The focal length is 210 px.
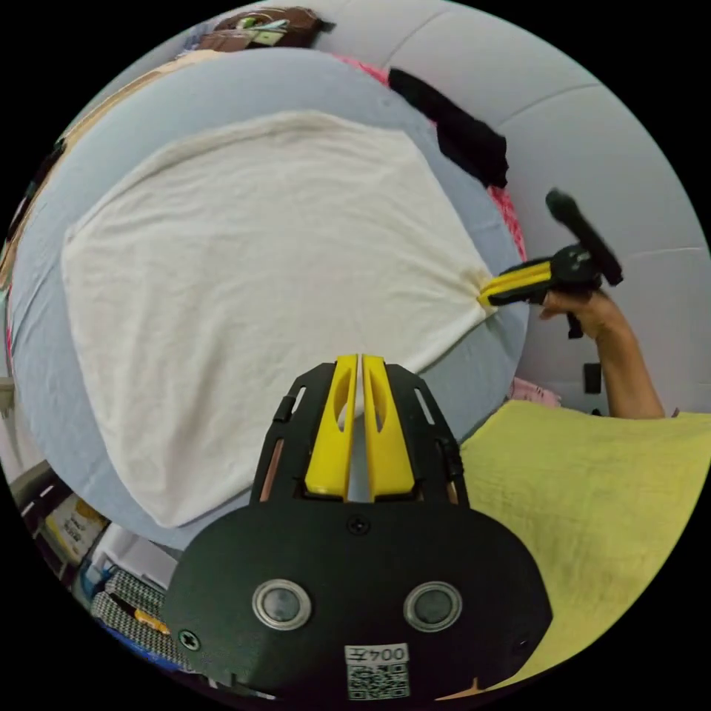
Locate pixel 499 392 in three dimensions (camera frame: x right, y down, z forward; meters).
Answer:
(0.231, 0.049, 0.297)

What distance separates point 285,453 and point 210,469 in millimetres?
128

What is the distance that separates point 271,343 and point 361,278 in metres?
0.10

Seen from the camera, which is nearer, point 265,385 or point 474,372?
point 265,385

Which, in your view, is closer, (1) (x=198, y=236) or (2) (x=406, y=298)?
(1) (x=198, y=236)

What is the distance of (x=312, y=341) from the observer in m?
0.17

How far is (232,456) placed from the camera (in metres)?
0.14

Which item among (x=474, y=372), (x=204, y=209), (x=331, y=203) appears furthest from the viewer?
(x=474, y=372)

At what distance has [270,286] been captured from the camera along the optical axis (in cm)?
15.5

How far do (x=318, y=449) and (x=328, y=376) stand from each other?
0.04 m

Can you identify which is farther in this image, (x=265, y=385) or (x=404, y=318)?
(x=404, y=318)

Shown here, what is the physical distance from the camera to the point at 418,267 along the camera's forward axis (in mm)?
215

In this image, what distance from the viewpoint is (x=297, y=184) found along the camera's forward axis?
0.16 meters

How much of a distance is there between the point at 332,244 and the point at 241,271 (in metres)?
0.09

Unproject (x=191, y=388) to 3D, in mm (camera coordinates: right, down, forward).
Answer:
(-129, 20, 127)

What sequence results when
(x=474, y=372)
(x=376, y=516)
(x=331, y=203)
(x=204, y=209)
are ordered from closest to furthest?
(x=376, y=516) → (x=204, y=209) → (x=331, y=203) → (x=474, y=372)

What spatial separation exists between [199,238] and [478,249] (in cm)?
37.6

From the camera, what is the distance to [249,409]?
0.487 feet

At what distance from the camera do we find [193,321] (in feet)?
0.42

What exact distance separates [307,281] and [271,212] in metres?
0.08

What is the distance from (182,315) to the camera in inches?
4.89

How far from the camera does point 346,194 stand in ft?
0.59

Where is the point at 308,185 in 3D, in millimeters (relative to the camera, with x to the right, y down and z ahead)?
(-53, -182, 164)
